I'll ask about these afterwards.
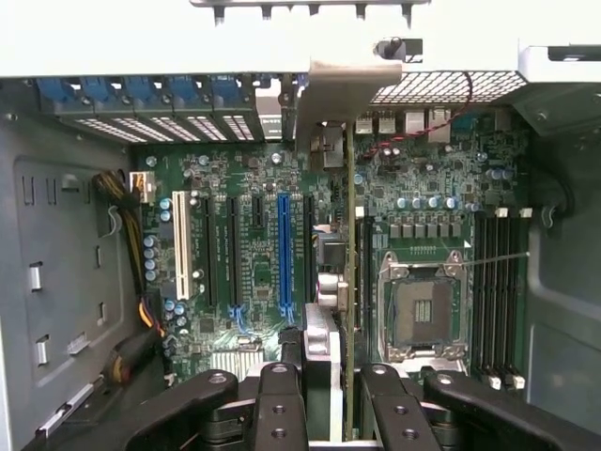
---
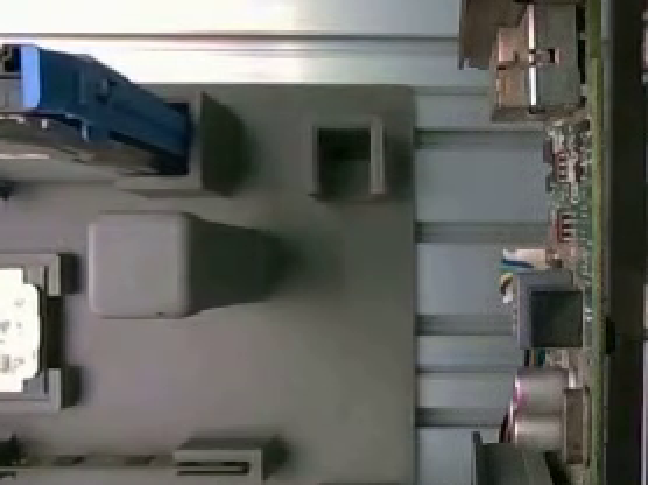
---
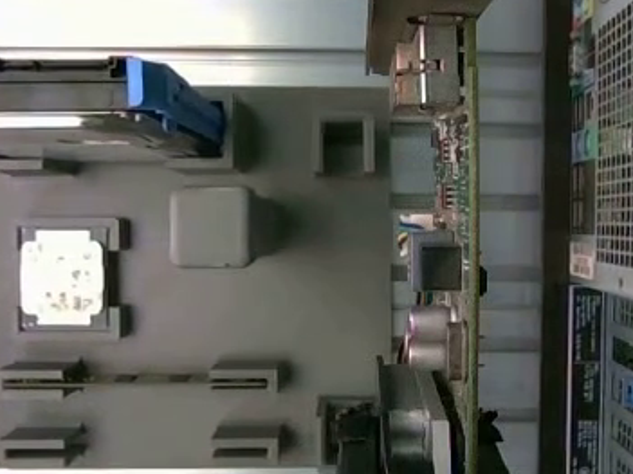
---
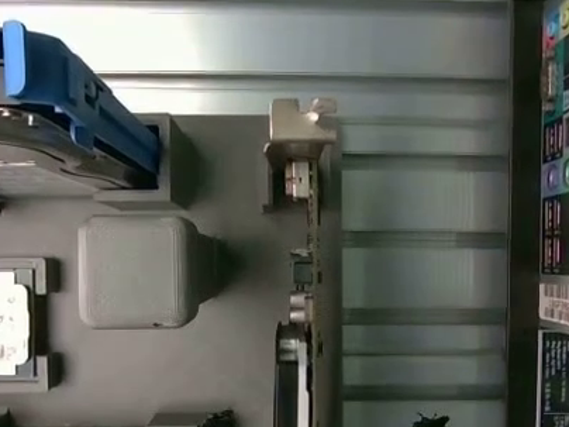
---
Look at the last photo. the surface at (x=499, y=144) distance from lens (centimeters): 28.6
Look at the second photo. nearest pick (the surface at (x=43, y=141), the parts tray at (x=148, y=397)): surface at (x=43, y=141)
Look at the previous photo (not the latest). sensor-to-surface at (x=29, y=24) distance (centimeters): 40.5
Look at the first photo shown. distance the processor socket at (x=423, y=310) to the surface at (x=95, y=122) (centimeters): 27.7
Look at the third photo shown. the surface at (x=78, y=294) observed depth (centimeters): 38.3
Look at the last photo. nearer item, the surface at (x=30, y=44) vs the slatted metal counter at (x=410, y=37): surface at (x=30, y=44)
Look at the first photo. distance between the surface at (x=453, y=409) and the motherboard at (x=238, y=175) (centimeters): 24.2
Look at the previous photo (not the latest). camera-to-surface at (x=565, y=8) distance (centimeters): 36.3
